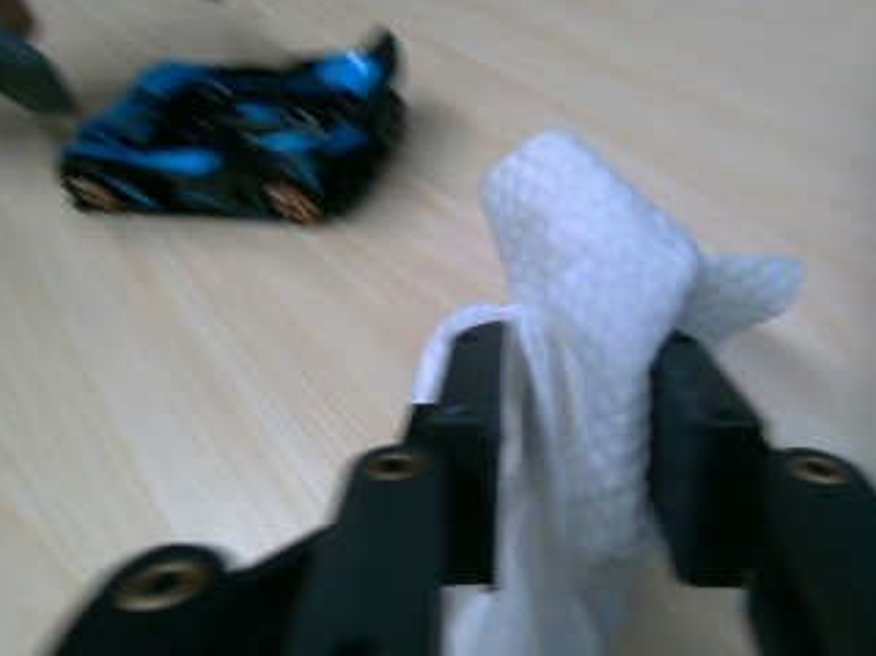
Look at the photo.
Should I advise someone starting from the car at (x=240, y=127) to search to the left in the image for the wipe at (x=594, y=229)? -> No.
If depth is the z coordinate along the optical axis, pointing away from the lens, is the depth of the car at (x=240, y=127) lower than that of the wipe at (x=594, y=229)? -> No.
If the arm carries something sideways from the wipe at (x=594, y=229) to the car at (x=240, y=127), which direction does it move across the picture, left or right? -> Left.
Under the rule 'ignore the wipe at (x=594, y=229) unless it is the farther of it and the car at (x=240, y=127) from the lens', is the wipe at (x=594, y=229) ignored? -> Yes.
